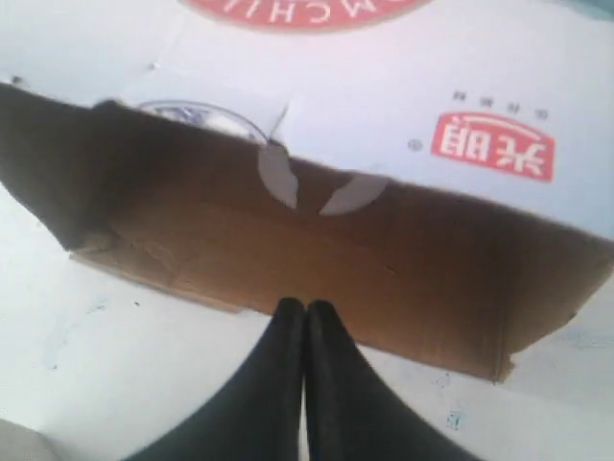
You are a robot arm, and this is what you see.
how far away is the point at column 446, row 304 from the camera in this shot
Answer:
roughly 225 millimetres
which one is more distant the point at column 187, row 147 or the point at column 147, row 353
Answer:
the point at column 187, row 147
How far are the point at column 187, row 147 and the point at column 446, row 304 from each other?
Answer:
roughly 177 millimetres
